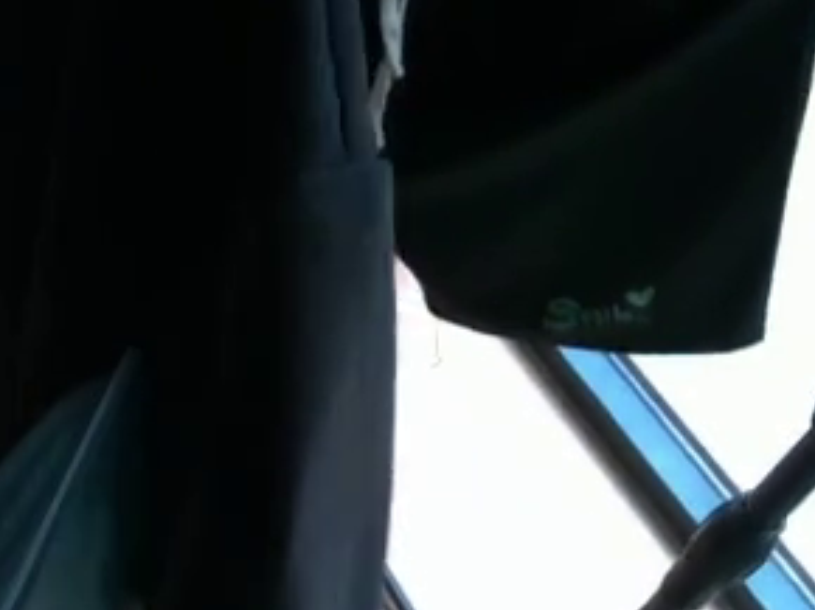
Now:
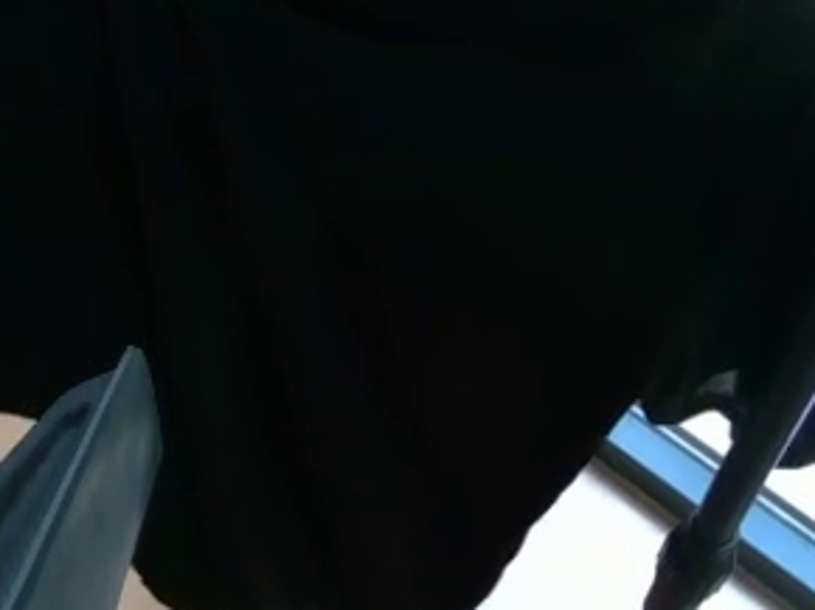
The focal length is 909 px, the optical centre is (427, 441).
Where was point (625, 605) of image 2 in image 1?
out of view
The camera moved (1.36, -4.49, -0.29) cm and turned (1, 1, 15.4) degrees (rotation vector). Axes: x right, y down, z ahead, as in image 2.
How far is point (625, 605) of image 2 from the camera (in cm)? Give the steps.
Match in image 1: out of view, so can't triangulate
Depth ~ 125.0 cm
